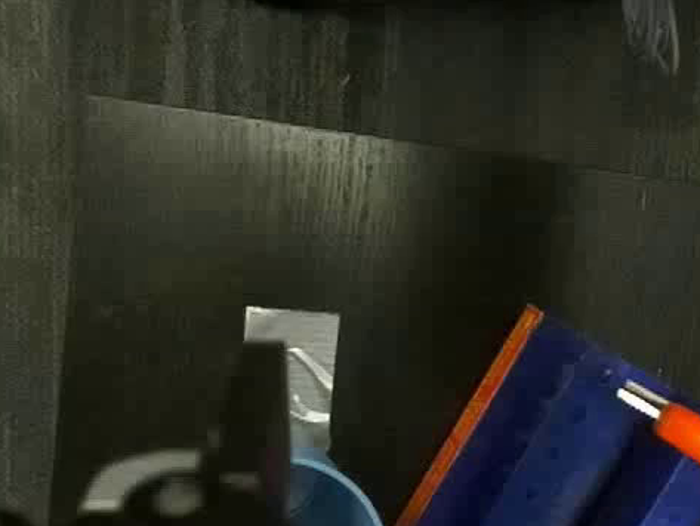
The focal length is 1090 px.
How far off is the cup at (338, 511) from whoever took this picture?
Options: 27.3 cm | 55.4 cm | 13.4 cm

55.4 cm

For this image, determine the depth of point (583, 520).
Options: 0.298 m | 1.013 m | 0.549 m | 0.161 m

0.549 m

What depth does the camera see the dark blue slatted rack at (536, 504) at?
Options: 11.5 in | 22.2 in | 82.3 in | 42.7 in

22.2 in

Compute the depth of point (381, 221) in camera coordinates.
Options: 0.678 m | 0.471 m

0.678 m

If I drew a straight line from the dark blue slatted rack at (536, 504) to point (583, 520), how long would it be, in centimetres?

2.8 cm

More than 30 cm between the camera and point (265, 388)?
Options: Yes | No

No

